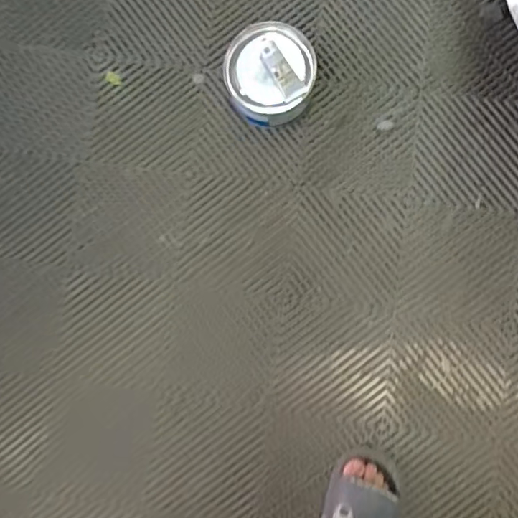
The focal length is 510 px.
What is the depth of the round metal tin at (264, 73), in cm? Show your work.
Edges: (269, 20), (269, 126)
Real span ≈ 17.7 cm
Span in the image = 126 - 20 = 106 px
Depth = focal length * real span / span in the image = 510 * 17.7 / 106 = 85.2 cm
